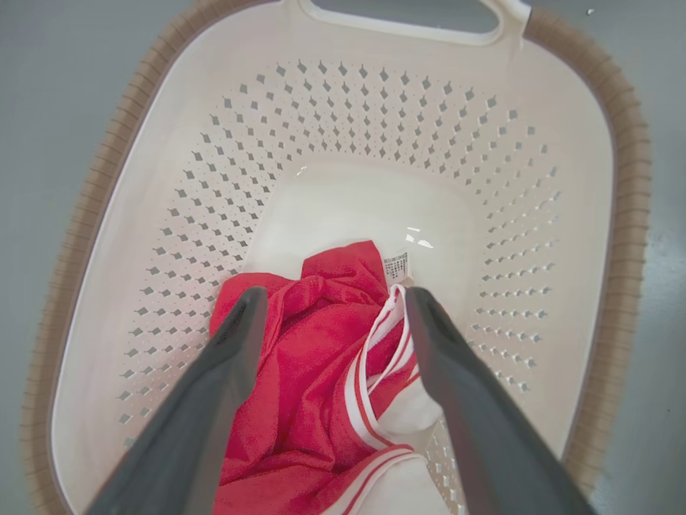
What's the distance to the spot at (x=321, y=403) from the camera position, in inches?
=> 9.2 inches.
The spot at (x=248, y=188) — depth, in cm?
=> 30.7 centimetres.
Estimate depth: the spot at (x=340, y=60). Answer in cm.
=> 22.0 centimetres.
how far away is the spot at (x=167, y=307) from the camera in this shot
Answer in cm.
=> 24.8 centimetres.
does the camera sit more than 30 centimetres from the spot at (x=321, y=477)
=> Nope.
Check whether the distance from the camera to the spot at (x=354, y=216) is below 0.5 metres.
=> Yep.
